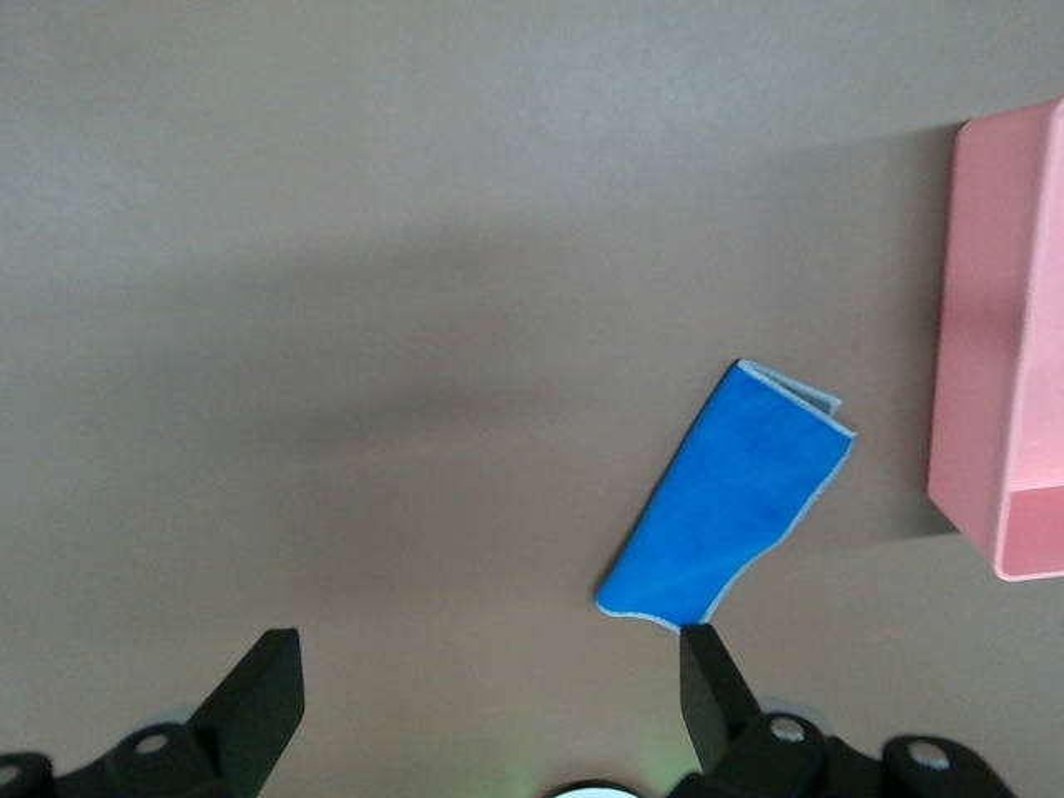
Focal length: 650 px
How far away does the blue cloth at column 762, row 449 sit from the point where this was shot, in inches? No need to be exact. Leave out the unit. 20
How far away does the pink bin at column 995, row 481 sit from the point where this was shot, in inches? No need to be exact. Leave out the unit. 17
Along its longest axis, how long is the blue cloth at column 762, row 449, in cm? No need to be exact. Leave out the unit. 24
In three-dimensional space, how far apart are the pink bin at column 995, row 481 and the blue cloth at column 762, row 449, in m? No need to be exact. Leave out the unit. 0.16
